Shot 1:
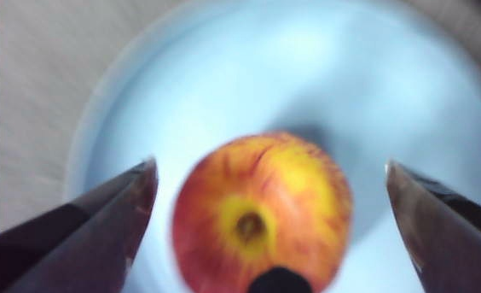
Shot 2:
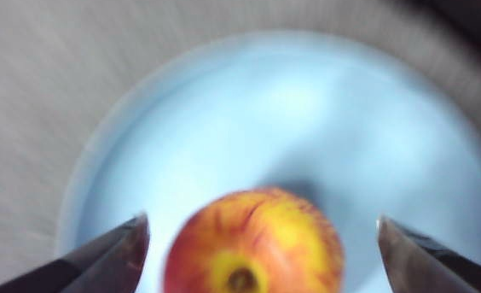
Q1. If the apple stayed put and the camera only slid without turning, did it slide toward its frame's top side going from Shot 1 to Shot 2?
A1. Yes.

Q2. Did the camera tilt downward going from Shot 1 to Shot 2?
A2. No.

